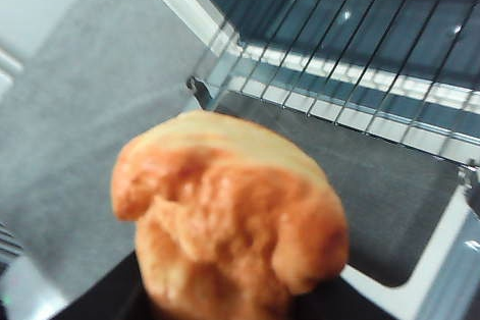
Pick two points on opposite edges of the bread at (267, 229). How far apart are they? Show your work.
Real span ≈ 4.0 cm
Edges: (143, 281), (341, 200)
Span in pixels = √((341 − 143)² + (281 − 200)²) = 214 px
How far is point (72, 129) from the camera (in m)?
0.616
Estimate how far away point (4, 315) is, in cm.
51.0
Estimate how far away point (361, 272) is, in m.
0.320
